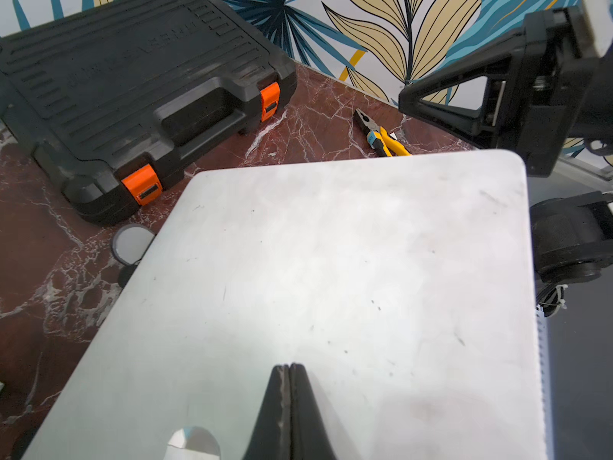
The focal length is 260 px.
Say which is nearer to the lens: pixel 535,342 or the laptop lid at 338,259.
pixel 535,342
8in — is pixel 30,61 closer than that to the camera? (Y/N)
N
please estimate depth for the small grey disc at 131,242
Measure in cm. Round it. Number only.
18
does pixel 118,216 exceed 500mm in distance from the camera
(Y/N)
N
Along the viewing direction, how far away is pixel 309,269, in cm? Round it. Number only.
13
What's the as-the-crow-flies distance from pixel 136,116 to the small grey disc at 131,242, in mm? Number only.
209
